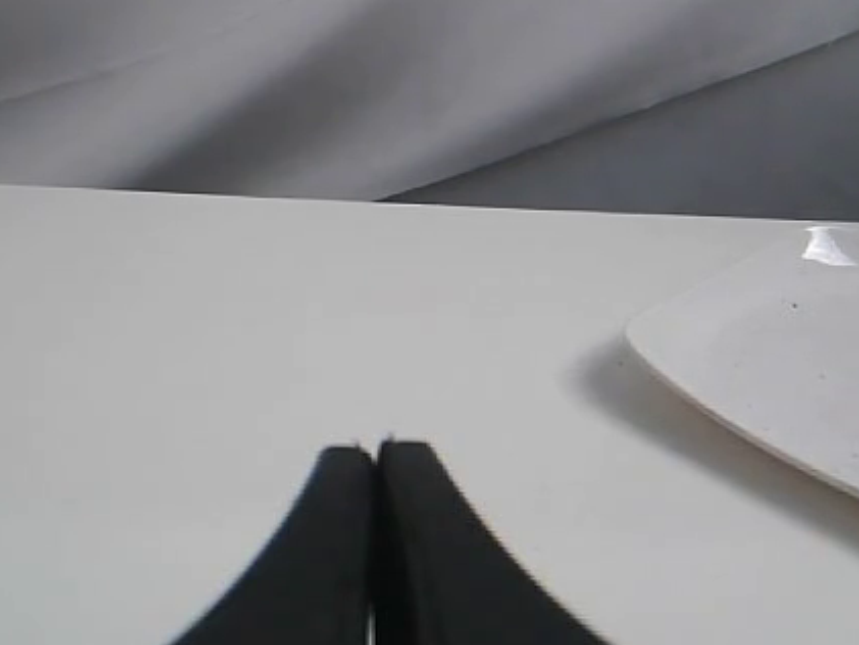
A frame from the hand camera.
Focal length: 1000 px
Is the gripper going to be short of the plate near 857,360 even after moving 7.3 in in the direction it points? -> Yes
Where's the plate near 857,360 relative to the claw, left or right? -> Right
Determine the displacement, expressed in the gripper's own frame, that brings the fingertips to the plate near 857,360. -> 9.2 in to the right; 5.2 in down; 13.6 in forward
